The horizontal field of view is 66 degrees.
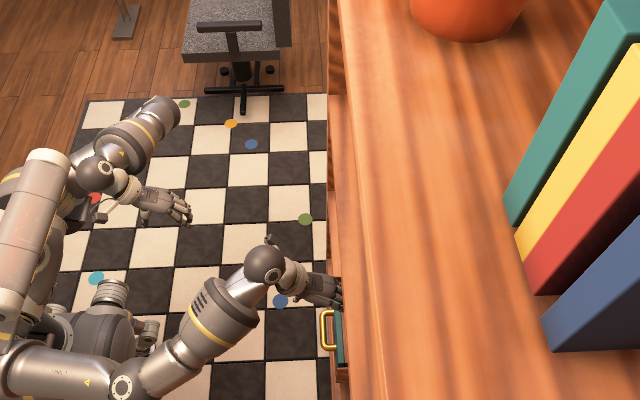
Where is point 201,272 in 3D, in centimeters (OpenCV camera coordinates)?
(-53.7, 32.9, 221.4)

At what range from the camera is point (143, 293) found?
7.077 ft

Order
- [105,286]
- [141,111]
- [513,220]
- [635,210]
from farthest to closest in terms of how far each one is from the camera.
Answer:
[105,286]
[141,111]
[513,220]
[635,210]

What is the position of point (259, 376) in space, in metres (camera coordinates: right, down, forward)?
(-0.241, 0.704, 1.948)

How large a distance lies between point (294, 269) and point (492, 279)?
0.485 m

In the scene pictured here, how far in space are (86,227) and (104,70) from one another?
1196 millimetres

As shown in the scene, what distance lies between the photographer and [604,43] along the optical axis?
0.994ft

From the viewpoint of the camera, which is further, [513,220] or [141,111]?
[141,111]

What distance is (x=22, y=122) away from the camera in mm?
2804

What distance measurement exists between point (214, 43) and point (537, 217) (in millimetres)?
2270

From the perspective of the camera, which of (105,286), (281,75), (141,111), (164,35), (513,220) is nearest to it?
(513,220)

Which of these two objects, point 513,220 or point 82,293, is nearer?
point 513,220

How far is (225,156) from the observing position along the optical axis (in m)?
2.607

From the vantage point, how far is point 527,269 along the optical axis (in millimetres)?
425

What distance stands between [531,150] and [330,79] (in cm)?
74.2

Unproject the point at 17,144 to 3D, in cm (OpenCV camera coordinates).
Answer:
(-167.7, -30.8, 270.7)

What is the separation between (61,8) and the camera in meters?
3.439

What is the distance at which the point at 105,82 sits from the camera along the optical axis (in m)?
2.994

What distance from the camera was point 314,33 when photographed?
10.681 ft

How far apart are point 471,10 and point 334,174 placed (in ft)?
1.612

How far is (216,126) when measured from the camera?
2734mm

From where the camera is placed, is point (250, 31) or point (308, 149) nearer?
point (250, 31)

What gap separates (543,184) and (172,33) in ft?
10.777
